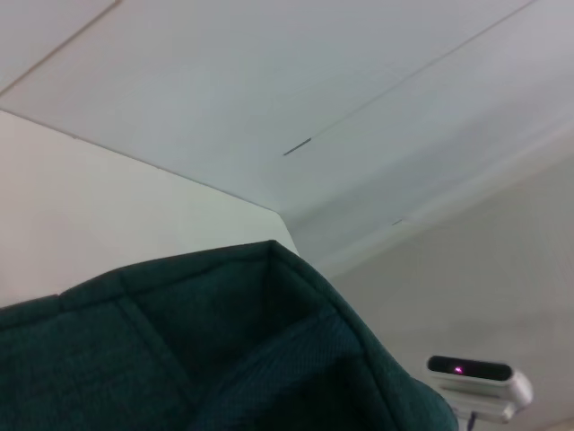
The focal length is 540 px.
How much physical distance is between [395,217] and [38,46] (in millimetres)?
1040

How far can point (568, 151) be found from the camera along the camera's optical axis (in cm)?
139.3

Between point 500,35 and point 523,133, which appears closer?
point 500,35

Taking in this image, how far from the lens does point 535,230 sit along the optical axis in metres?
1.49

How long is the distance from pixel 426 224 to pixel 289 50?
3.624 feet

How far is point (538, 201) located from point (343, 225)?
24.73 inches

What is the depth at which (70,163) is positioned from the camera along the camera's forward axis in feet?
1.60

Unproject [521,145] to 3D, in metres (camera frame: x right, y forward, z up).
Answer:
(0.504, 1.157, 0.152)

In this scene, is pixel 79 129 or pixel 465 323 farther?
pixel 465 323

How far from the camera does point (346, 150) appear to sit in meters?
0.80

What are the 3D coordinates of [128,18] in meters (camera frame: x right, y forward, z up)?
(-0.110, 0.397, 0.144)

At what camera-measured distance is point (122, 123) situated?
517 mm

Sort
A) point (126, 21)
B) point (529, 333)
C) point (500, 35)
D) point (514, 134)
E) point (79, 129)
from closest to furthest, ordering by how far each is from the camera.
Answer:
point (126, 21)
point (79, 129)
point (500, 35)
point (514, 134)
point (529, 333)

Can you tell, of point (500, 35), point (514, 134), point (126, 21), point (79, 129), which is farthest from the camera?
point (514, 134)

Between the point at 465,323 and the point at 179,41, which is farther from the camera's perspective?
the point at 465,323

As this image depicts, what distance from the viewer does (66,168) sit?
47.9cm

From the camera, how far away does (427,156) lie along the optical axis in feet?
3.20

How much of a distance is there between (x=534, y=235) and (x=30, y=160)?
1.38 meters

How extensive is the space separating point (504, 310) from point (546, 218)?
0.901 ft

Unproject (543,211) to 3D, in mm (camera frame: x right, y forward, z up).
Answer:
(706, 1483, 18)

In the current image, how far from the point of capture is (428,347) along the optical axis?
1.58m

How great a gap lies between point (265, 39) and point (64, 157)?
20.4 cm

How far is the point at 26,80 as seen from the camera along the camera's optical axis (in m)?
0.41
